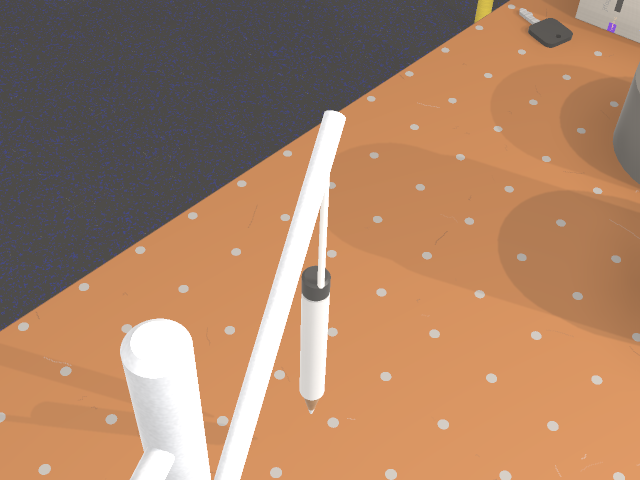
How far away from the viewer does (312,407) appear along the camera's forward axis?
38.7 cm

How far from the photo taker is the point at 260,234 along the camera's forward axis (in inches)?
19.58

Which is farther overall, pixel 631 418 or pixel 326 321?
pixel 631 418

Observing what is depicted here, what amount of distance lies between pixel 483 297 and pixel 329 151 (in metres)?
0.23

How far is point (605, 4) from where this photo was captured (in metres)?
0.61

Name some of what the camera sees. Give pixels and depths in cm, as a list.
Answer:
- key [547,30]: 62.0 cm

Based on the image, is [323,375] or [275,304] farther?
[323,375]

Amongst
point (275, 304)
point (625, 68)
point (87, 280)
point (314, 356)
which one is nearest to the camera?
point (275, 304)

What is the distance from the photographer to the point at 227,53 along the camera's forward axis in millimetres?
1731

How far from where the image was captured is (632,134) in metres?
0.52

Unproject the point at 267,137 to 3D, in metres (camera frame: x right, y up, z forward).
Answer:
(-0.090, 0.176, 1.582)

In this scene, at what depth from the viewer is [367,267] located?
48.4 centimetres

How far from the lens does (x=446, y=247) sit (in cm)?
49.5

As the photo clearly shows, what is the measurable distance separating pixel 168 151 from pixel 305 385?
1.23 meters

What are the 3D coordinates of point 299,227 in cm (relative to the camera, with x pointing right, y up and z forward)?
(-0.6, 0.4, 25.9)

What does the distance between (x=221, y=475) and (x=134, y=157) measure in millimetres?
1346

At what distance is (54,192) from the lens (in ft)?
4.87

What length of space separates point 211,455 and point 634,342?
0.704ft
